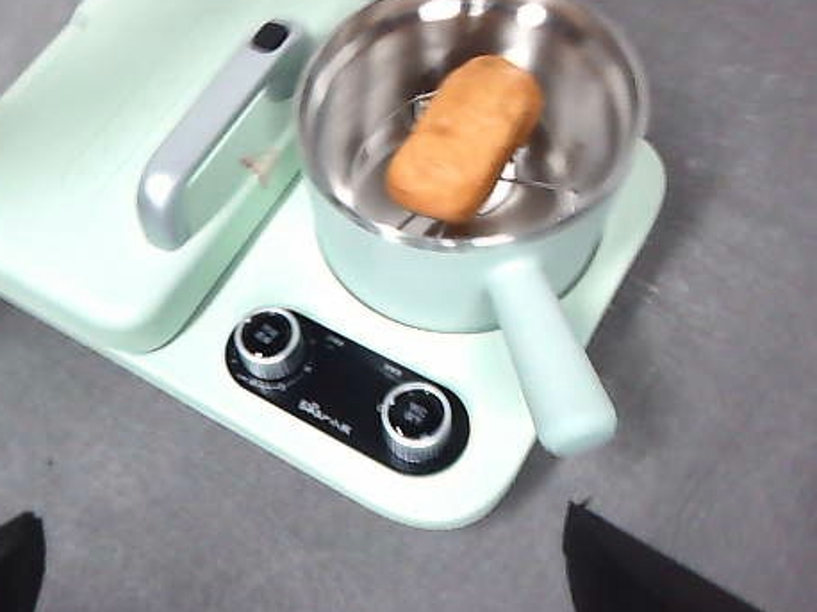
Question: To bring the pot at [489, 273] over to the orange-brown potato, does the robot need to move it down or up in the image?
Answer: up

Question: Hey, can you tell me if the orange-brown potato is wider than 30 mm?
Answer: yep

